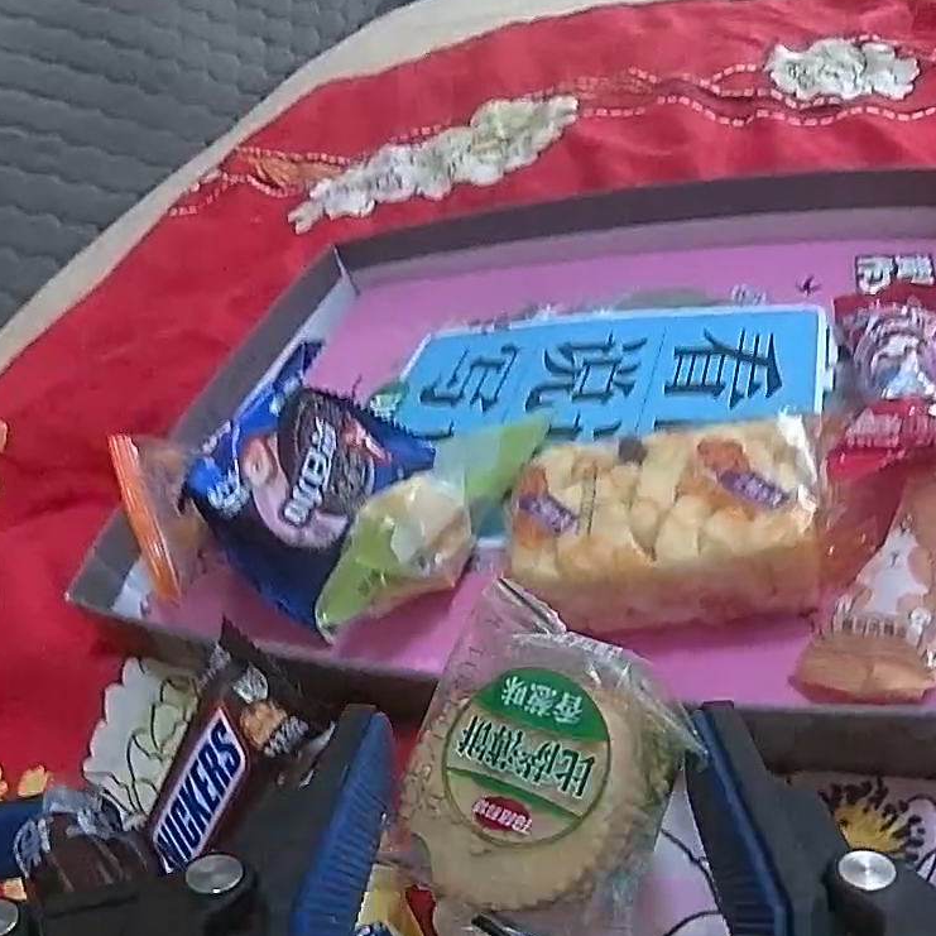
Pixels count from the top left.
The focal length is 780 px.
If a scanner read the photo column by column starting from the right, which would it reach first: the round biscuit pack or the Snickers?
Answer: The round biscuit pack
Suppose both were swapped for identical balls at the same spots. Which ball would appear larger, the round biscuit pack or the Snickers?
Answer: The round biscuit pack
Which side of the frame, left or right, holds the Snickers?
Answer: Left
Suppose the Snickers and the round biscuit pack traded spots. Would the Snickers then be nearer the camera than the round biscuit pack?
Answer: Yes
